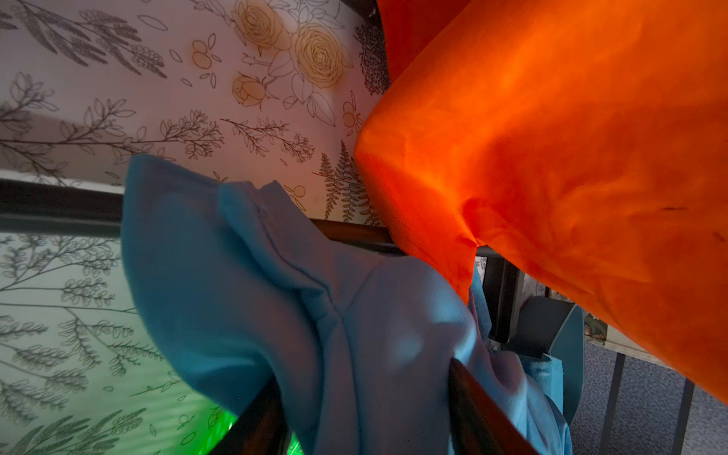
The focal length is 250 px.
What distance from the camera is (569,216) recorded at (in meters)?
0.140

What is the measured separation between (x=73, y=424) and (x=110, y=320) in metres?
0.051

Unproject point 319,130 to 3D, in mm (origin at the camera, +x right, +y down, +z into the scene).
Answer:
(-36, -66, 188)

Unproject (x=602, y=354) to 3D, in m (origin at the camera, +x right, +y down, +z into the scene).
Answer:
(0.518, 0.266, 0.565)

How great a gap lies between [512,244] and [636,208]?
0.069 metres

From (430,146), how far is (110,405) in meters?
0.224

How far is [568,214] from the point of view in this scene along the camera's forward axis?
140 millimetres

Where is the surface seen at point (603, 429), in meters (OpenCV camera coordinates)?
(0.505, 0.409, 0.547)

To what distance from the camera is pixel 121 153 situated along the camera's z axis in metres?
0.128

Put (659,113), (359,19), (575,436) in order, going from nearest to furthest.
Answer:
(659,113)
(359,19)
(575,436)

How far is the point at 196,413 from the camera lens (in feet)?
0.533

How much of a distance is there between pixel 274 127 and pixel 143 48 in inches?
2.73

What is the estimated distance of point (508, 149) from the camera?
144mm

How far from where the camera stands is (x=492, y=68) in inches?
4.14

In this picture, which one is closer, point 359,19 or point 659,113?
point 659,113

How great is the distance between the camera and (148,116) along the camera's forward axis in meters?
0.133

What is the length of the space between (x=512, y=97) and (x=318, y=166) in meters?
0.127

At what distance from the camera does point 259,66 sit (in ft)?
0.527

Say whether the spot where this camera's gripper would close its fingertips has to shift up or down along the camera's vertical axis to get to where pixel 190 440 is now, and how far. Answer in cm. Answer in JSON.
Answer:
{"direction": "down", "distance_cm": 7.7}

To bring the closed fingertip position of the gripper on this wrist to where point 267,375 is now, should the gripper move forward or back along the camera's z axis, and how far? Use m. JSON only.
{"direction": "back", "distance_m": 0.018}

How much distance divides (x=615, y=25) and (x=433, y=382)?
122mm

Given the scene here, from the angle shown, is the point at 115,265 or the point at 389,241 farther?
the point at 389,241

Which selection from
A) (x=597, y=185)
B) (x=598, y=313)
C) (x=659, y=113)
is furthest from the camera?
(x=598, y=313)

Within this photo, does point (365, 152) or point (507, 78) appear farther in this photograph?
point (365, 152)

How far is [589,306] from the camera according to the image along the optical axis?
15.2 cm

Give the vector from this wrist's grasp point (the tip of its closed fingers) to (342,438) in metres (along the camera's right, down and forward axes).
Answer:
(-0.006, 0.000, -0.031)

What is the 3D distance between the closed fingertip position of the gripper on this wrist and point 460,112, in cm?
11.9
